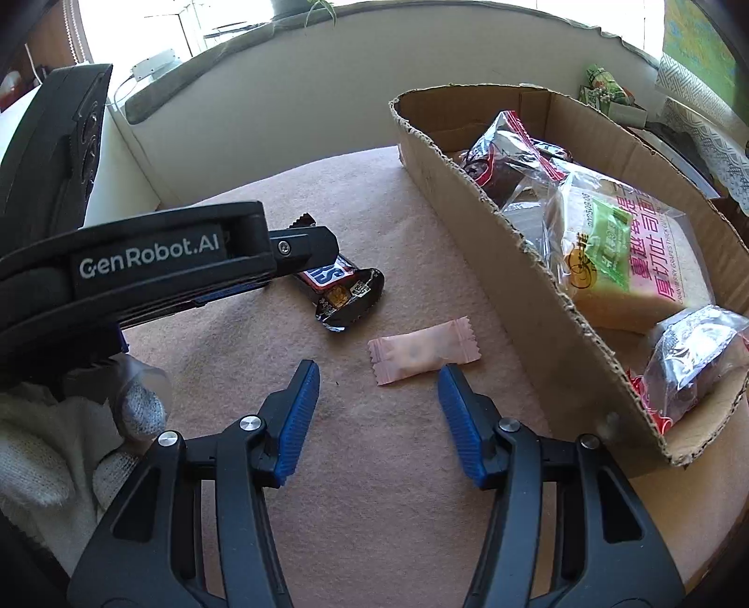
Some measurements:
Question: I'd like the real length of the small pink candy at x=424, y=352, please. Answer in mm.
Answer: 49 mm.

Question: between the small pink candy at x=424, y=352 and the counter at x=365, y=515 which is further from camera
Answer: The small pink candy is further away.

